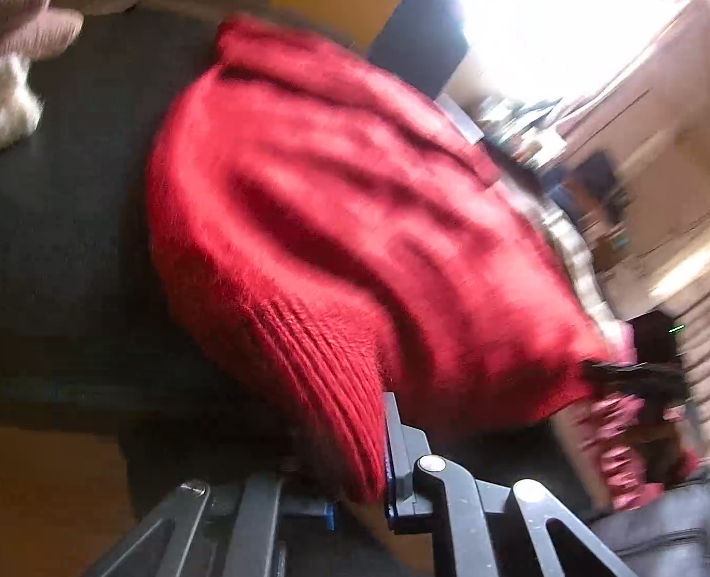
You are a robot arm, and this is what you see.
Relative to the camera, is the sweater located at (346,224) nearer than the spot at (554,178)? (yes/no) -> Yes.
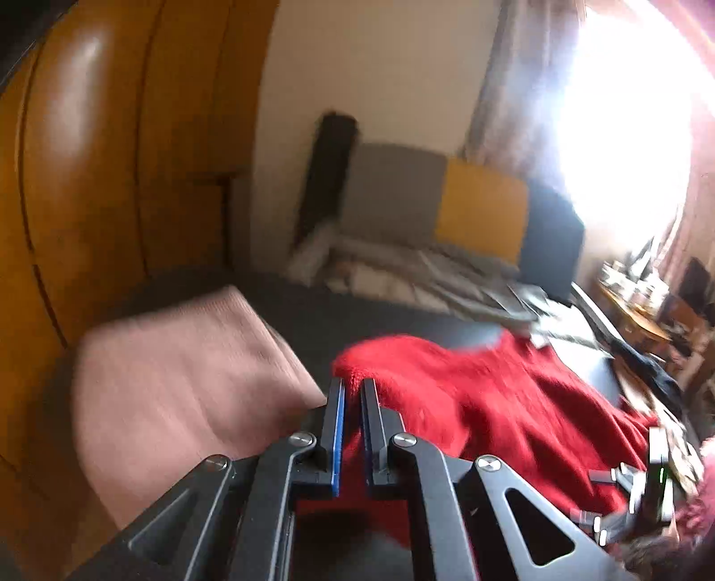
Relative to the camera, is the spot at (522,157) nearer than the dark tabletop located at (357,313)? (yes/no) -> No.
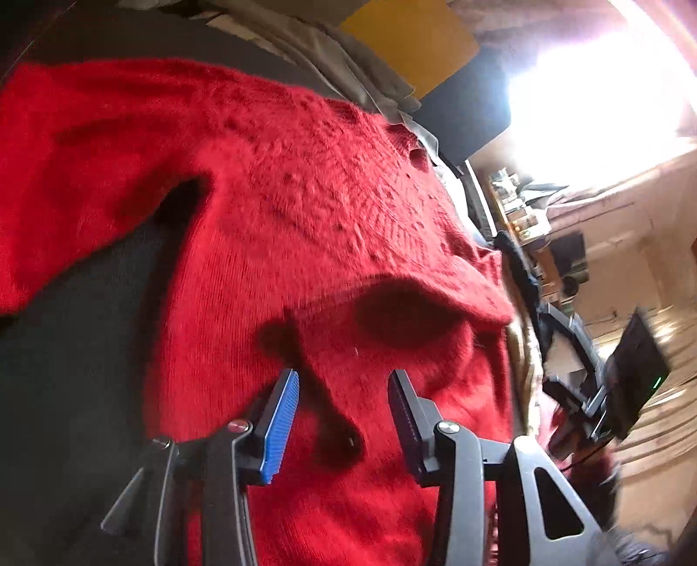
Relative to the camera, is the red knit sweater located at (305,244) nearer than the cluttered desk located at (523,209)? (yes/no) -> Yes.
